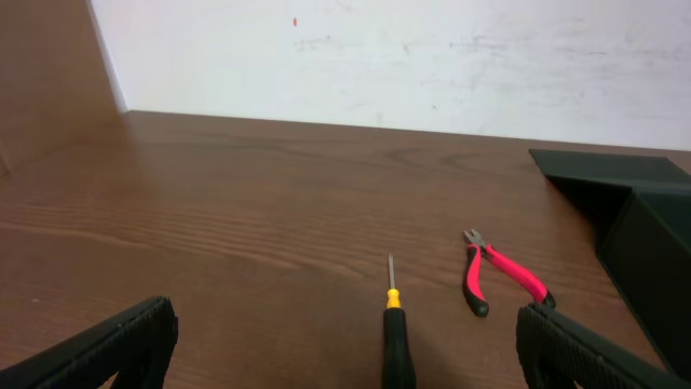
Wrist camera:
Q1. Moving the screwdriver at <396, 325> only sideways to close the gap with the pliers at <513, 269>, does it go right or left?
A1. right

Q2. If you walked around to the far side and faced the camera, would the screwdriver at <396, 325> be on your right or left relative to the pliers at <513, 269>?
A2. right

